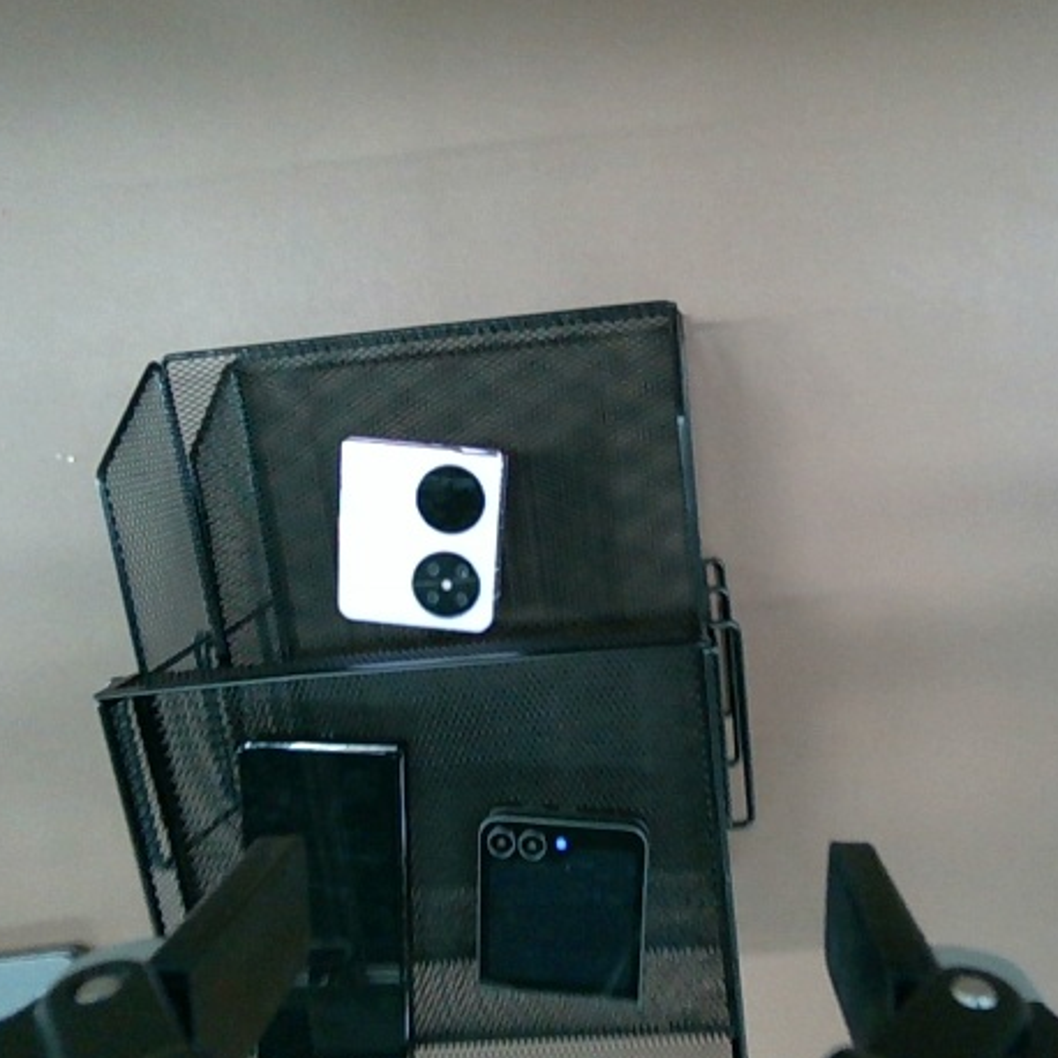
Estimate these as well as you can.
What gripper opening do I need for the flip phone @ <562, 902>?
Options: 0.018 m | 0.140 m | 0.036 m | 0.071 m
0.071 m
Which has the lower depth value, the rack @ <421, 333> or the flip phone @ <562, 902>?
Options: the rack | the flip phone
the flip phone
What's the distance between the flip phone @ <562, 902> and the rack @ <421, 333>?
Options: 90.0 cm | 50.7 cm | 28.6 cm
28.6 cm
